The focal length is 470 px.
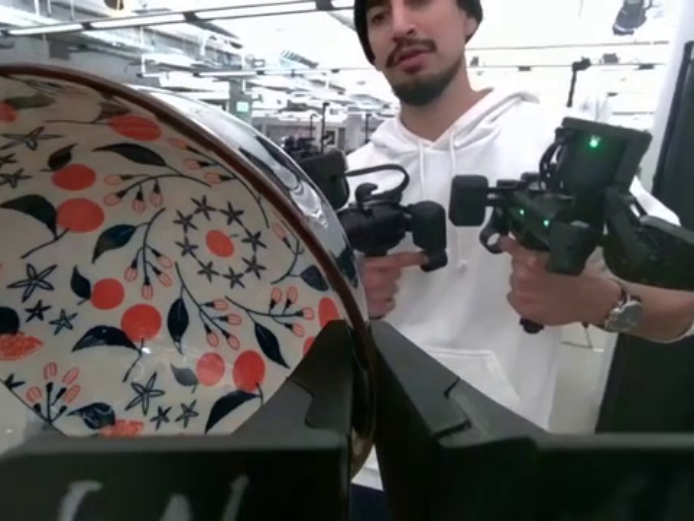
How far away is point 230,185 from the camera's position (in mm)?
131

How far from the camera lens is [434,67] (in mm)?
761

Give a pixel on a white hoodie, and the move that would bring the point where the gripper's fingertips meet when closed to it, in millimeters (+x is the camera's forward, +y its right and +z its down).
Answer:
(489, 310), offset (642, 220, 59)

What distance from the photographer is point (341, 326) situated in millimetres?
101

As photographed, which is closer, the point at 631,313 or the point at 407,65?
the point at 631,313

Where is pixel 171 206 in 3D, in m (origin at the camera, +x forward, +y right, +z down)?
(0.142, -0.054, -0.017)

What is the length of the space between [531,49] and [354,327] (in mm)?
4241

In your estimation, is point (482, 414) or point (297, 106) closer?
point (482, 414)

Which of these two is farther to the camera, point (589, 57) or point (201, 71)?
point (201, 71)

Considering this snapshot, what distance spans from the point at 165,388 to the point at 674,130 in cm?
252.3

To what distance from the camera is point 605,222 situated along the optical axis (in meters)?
0.521

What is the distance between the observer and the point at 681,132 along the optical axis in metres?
2.095

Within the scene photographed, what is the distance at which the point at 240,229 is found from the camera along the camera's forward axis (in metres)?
0.140

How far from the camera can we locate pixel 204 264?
14.9cm

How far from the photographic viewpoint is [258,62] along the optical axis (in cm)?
452.0

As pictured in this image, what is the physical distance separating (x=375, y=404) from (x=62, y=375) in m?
0.118

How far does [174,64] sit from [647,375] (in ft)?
14.927

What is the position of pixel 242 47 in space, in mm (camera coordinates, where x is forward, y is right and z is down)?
(4471, -1019, -2062)
